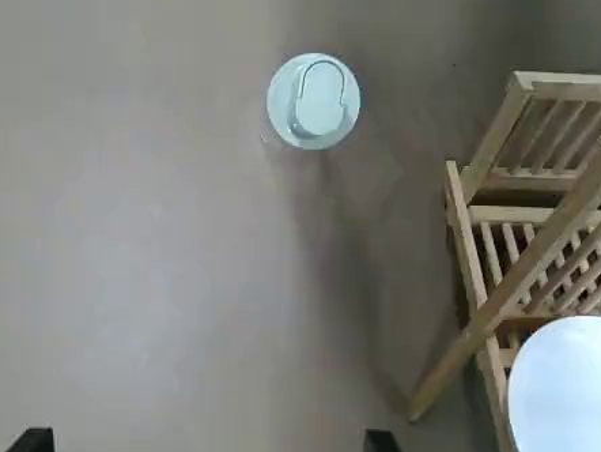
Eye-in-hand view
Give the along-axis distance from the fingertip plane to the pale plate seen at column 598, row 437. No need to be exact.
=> Close to 26 centimetres.
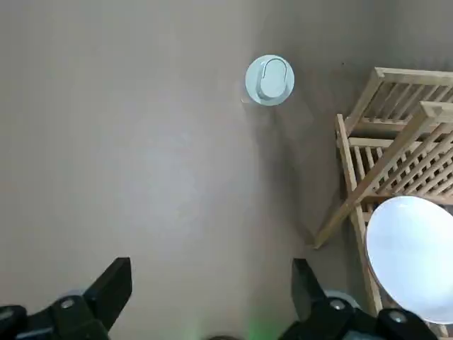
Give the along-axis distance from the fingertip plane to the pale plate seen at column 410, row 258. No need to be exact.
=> Close to 27 centimetres.
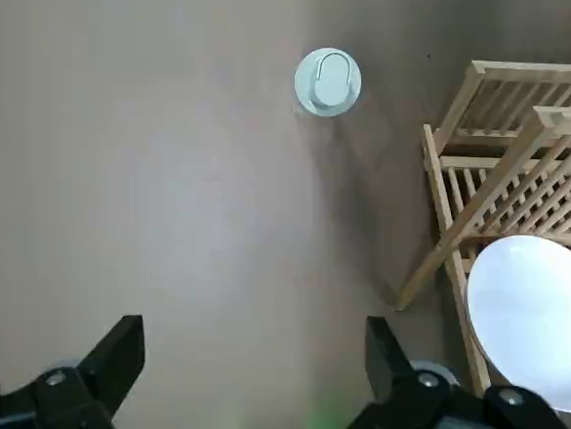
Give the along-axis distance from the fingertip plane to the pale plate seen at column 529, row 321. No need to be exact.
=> Close to 26 centimetres.
